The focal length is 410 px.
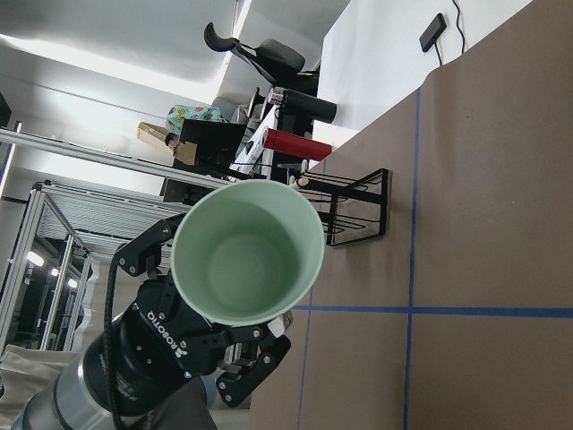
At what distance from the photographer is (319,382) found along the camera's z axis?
2.967ft

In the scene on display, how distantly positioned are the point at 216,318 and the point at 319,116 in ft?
4.108

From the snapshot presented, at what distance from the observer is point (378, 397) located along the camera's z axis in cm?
69.0

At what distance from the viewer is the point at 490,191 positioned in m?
0.546

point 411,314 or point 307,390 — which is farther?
point 307,390

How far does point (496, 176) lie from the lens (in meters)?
0.541

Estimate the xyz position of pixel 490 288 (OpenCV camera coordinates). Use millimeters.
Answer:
(254, 94, 515)

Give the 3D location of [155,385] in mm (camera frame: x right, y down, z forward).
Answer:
(-98, 128, 307)

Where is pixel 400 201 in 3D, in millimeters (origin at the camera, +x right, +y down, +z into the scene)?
(204, -22, 742)

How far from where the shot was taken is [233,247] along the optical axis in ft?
0.933

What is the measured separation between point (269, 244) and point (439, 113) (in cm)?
51.3

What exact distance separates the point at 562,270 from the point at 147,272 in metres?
0.412

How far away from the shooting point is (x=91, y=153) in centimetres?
129.2

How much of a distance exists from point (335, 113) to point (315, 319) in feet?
2.398

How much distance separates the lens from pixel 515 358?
18.22 inches

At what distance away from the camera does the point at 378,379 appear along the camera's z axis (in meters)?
0.700

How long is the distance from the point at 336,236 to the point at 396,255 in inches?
9.46

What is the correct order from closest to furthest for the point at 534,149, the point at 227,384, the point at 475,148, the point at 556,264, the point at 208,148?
the point at 227,384
the point at 556,264
the point at 534,149
the point at 475,148
the point at 208,148

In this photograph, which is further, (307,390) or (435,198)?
(307,390)

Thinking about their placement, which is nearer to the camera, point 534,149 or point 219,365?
point 219,365

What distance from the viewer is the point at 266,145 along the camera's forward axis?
132.0cm

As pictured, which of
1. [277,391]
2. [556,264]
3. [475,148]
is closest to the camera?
[556,264]

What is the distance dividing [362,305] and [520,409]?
1.209 ft
